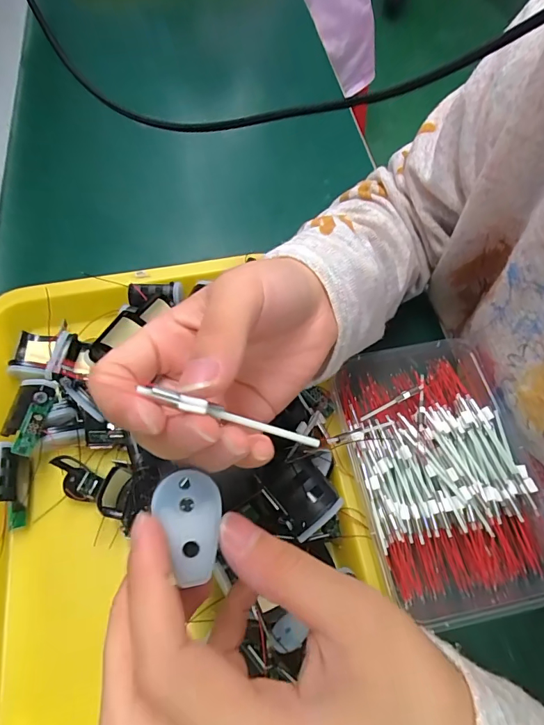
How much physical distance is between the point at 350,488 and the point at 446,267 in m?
0.17

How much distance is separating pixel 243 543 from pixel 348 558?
14.9cm

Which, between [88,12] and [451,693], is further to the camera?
[88,12]

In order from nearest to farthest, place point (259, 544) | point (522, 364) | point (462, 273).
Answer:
point (259, 544) → point (522, 364) → point (462, 273)

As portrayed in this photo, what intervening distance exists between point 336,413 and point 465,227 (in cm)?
14.6

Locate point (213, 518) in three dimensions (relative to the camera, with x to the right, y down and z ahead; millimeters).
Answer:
(-19, 52, 137)

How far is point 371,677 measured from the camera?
11.3cm

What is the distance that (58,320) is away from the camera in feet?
1.16

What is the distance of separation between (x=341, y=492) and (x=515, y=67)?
0.26m

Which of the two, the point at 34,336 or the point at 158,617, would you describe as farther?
the point at 34,336

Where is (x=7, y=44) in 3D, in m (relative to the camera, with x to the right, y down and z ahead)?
(-0.425, -0.511, 0.665)

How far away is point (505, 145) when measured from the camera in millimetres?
222

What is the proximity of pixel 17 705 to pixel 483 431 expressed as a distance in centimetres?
33.3

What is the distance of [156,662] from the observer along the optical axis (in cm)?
9.9

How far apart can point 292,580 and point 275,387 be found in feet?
0.27

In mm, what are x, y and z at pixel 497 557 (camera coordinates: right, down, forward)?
(141, 122, 260)

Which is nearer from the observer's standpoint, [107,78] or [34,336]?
[34,336]

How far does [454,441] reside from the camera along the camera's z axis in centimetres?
27.7

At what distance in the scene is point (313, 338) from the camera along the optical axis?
0.19m

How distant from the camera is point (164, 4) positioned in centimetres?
73.3

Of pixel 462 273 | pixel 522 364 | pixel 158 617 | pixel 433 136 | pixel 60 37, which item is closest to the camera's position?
pixel 158 617

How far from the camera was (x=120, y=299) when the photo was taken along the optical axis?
352 mm

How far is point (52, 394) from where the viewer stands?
29.4cm
